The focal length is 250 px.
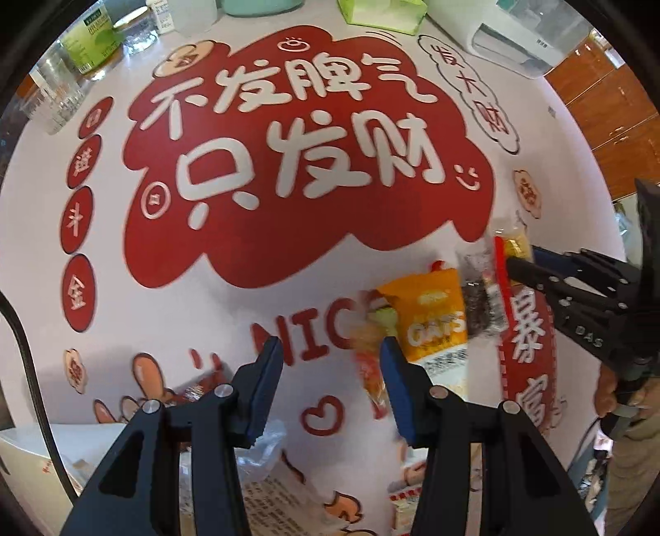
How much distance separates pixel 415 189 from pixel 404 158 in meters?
0.028

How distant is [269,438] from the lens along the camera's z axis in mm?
123

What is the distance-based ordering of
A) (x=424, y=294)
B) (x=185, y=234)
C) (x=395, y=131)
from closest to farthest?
1. (x=424, y=294)
2. (x=185, y=234)
3. (x=395, y=131)

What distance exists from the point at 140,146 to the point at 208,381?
198mm

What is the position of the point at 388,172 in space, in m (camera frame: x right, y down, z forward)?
(0.045, -0.080, 0.174)

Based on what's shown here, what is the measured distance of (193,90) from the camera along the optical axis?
16.1 cm

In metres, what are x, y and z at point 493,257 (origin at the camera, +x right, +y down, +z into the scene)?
(0.138, -0.019, 0.179)

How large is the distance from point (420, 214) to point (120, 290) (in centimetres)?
22.8

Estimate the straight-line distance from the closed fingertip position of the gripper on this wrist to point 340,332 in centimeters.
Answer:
2.8

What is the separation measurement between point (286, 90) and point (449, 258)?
0.194 meters

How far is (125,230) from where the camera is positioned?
14.3 centimetres

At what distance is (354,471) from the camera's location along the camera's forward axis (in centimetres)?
14.7

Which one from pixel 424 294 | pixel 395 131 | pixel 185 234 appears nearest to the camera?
pixel 424 294

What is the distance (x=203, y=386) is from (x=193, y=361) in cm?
1.8

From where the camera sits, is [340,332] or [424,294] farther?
[340,332]

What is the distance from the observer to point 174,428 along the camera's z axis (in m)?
0.061

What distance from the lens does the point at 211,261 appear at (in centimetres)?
15.1

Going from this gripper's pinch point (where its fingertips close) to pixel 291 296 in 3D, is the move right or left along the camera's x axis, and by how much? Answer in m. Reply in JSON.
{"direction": "left", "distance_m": 0.023}

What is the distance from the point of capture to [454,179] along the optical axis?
0.183 meters

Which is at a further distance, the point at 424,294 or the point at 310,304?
the point at 310,304

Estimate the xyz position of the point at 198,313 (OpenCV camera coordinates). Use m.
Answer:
(-0.083, 0.022, 0.146)

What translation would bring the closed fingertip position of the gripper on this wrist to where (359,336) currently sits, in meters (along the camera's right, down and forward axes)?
(0.020, 0.001, 0.026)

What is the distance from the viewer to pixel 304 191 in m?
0.164

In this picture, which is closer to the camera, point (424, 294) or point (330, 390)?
point (424, 294)

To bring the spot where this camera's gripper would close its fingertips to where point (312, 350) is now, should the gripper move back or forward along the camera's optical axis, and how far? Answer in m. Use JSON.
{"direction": "forward", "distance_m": 0.023}

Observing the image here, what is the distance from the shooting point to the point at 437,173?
18.0 centimetres

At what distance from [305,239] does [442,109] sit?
0.648ft
